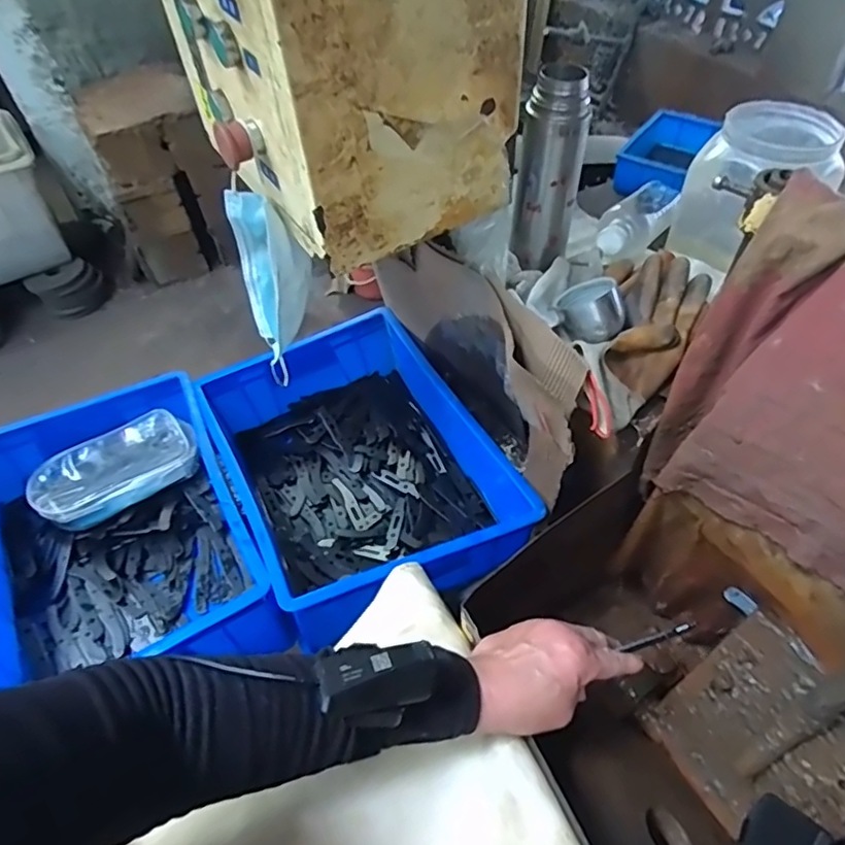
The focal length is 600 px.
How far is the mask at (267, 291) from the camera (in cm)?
59.1
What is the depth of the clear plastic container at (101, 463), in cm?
78.6
